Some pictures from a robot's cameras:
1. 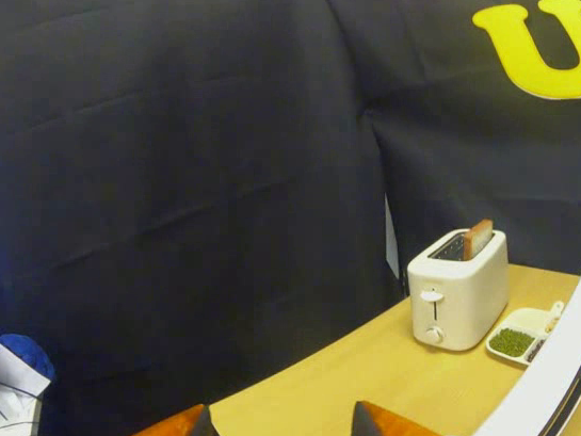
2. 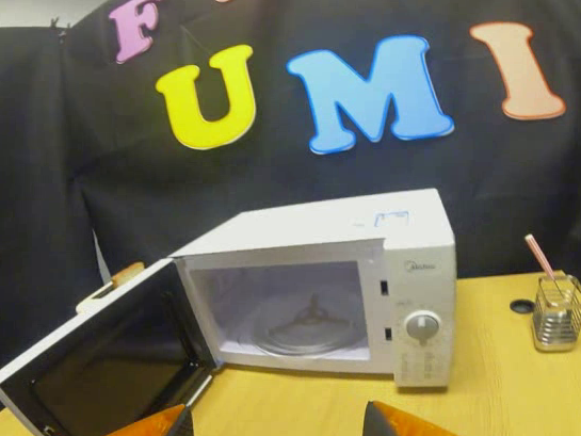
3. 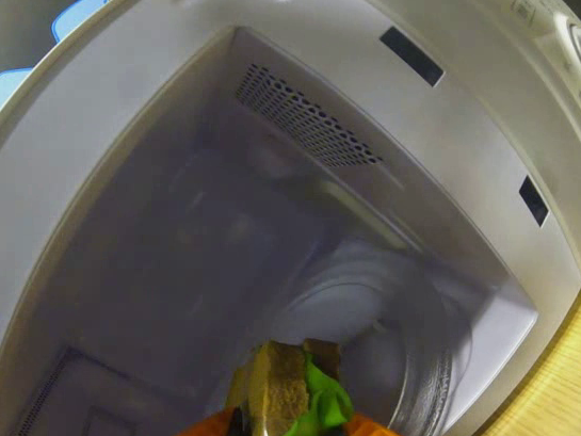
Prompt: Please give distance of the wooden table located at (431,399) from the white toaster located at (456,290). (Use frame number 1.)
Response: 7 inches

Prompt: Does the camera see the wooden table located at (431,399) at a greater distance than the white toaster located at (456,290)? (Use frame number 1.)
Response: no

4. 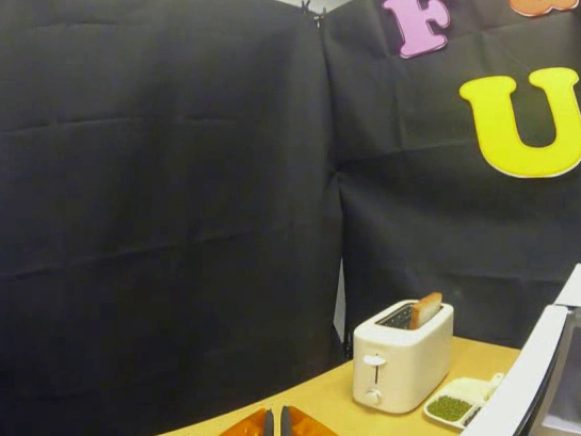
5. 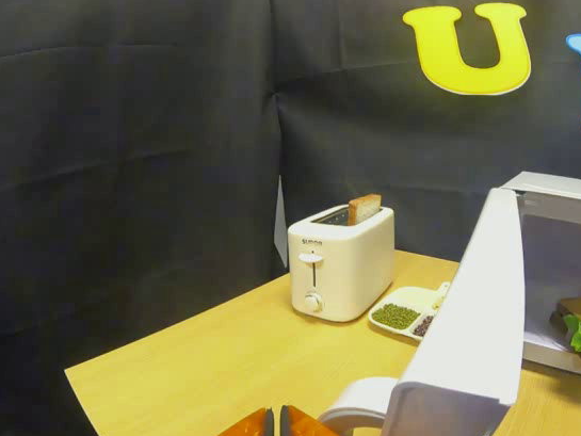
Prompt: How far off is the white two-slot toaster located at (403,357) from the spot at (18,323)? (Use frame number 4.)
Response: It's about 31 inches.

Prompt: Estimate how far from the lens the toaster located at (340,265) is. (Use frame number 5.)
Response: About 20 inches.

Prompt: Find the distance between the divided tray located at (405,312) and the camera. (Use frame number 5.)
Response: Its depth is about 20 inches.

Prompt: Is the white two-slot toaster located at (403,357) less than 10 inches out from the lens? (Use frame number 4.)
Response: no

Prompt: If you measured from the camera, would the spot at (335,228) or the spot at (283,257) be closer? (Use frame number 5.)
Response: The nearer one is the spot at (335,228).

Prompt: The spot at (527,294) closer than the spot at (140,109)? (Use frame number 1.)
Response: yes

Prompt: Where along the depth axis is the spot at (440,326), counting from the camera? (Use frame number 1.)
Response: About 20 inches.

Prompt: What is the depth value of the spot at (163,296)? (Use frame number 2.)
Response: Approximately 19 inches.

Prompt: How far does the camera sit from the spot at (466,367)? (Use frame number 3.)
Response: It's roughly 5 inches from the lens.

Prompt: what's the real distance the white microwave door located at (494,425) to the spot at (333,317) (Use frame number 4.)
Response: Straight line: 39 inches.

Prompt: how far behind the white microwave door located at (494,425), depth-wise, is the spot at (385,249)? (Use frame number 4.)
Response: Roughly 36 inches.

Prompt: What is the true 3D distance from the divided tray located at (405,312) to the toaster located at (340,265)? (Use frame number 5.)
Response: Estimated: 6 inches.

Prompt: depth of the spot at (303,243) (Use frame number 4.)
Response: Somewhere near 40 inches.

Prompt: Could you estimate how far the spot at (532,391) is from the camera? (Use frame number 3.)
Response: I'd estimate 5 inches.

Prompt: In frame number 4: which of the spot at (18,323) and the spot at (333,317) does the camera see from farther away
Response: The spot at (333,317) is the more distant one.

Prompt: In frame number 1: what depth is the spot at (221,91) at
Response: Roughly 33 inches from the viewpoint.

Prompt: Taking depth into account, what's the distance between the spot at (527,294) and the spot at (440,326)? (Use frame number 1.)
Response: About 11 inches, straight-line.

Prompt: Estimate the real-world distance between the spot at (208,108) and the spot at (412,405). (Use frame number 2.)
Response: Just about 37 inches.

